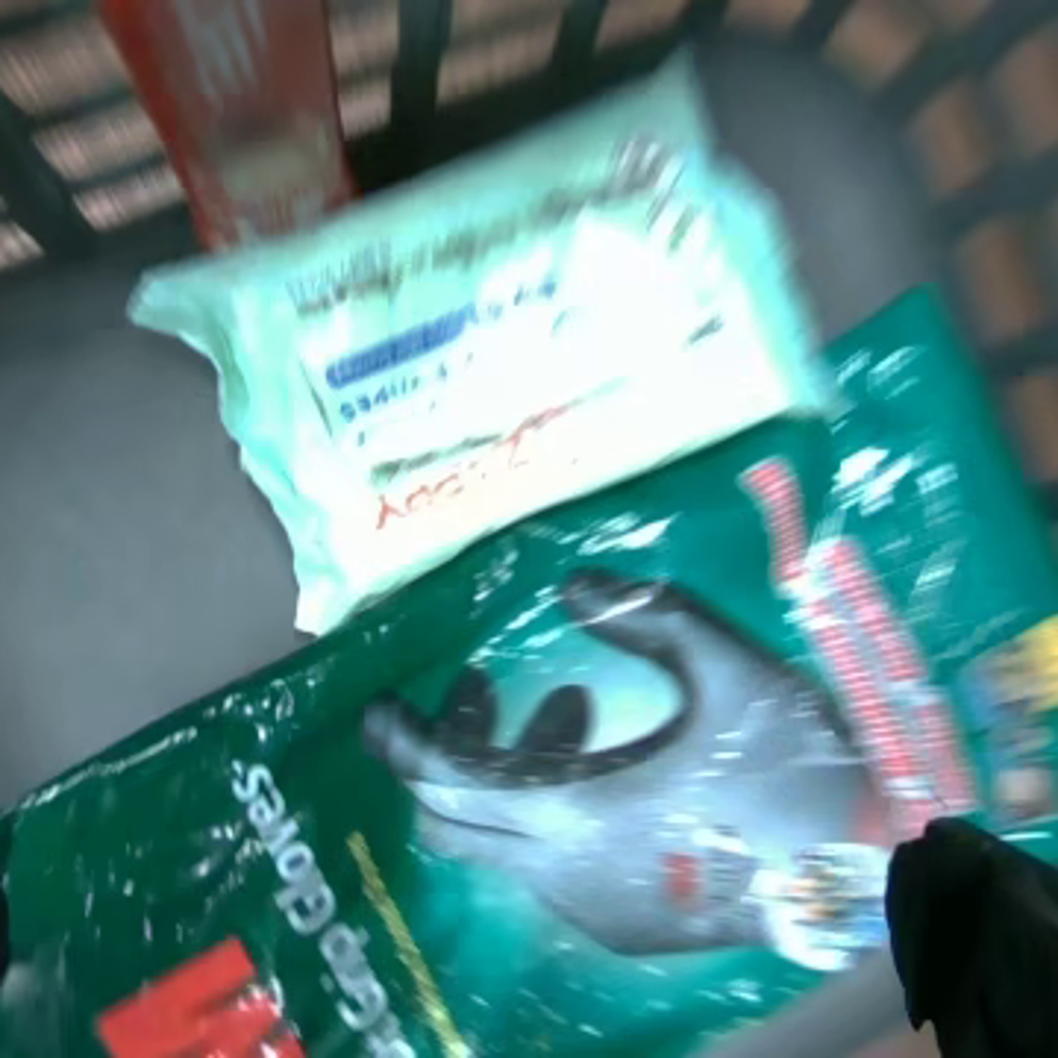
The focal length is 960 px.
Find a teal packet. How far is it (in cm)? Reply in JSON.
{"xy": [527, 327], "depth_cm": 17.8}
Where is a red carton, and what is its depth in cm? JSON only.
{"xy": [227, 57], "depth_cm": 11.9}
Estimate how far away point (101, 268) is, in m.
0.19
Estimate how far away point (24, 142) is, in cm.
14.0
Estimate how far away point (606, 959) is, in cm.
19.8
